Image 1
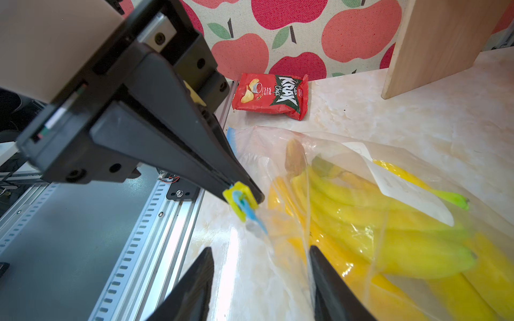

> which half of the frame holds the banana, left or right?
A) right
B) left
A) right
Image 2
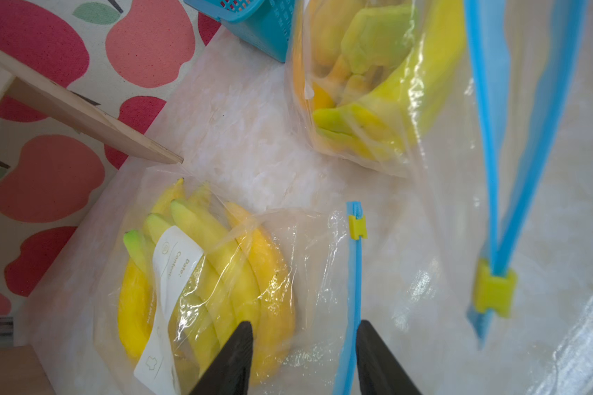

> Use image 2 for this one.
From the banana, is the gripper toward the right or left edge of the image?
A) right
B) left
A) right
